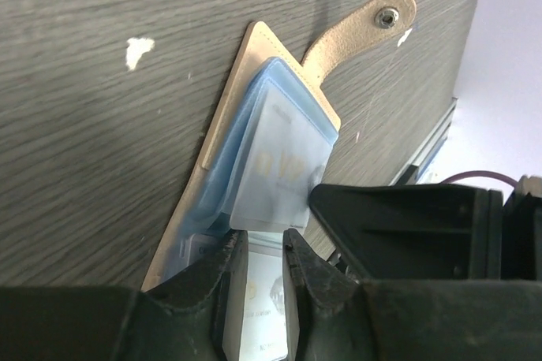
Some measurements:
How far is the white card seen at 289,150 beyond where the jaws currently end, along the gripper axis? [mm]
34 mm
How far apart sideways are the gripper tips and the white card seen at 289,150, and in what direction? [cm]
Right by 1.3 cm
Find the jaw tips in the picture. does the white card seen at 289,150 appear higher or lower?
Higher
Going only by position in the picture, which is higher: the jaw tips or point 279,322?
The jaw tips
